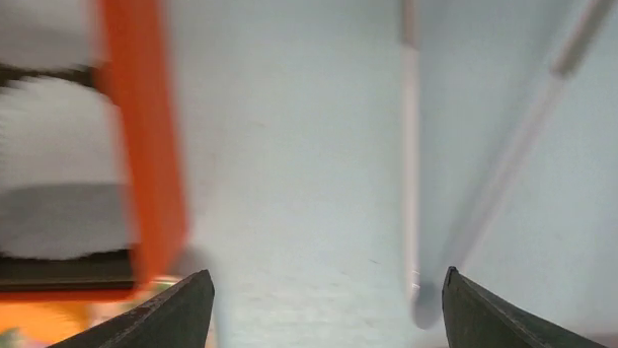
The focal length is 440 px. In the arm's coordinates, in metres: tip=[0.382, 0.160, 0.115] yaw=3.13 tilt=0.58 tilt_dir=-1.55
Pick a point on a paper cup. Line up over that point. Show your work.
Paper cup: at (32, 172)
Going straight down, the gripper lands at: (331, 209)
Error right in the image ~ -0.156 m
Error up in the image ~ 0.022 m
Image right, in the arm's axes = (cos(yaw), sin(yaw)) = (cos(3.13), sin(3.13)) = (-1.000, 0.012)
Image up, in the arm's axes = (-sin(yaw), cos(yaw)) = (-0.012, -1.000)
Move = error right * image right + error up * image up = -0.156 * (-1.000, 0.012) + 0.022 * (-0.012, -1.000) = (0.156, -0.024) m
Target = tip + move = (0.382, 0.160) + (0.156, -0.024) = (0.538, 0.136) m
Length of the move = sqrt(0.156**2 + (-0.024)**2) = 0.158 m
Already lined up (within 0.02 m)? 0.158 >= 0.02, so no
